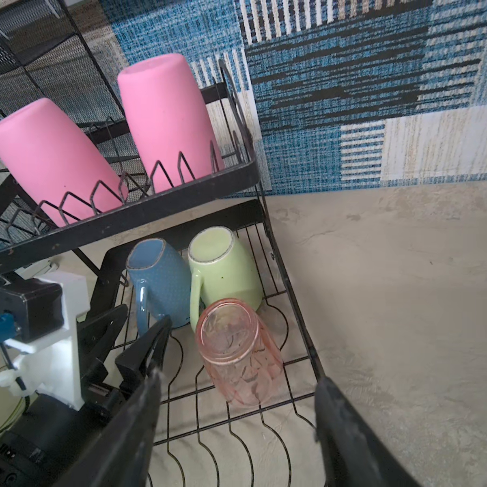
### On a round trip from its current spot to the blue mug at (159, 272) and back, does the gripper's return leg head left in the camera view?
No

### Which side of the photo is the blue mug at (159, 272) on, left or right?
Left

